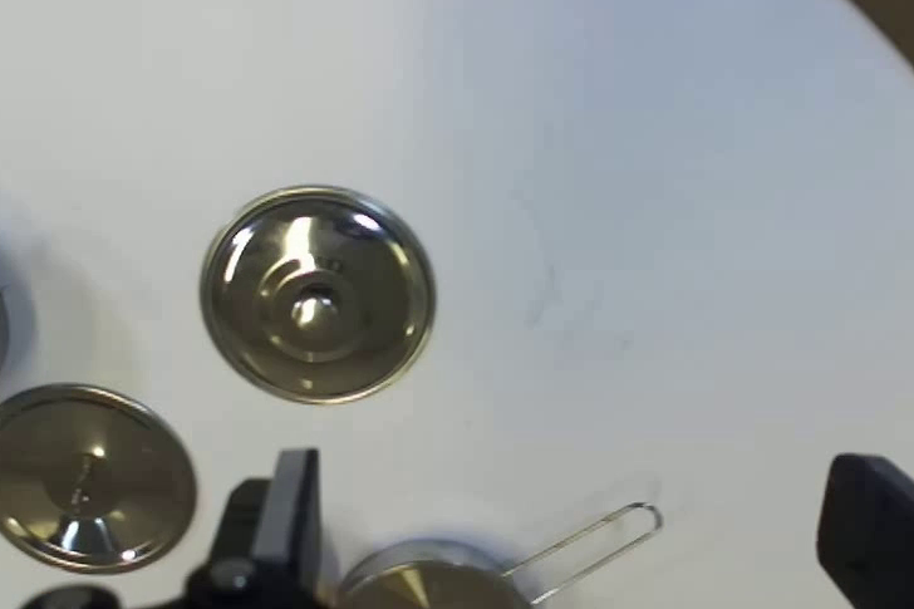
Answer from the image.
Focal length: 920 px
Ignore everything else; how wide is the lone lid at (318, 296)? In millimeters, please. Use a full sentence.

From the image, the width of the lone lid at (318, 296) is estimated at 91 millimeters.

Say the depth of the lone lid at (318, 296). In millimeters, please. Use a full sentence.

The camera sees the lone lid at (318, 296) at a depth of 358 millimeters.

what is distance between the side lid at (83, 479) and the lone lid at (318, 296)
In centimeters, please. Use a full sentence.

The real-world distance between the side lid at (83, 479) and the lone lid at (318, 296) is approximately 13.7 centimeters.

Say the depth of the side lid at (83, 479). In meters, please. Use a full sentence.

The distance from the camera to the side lid at (83, 479) is 0.401 meters.

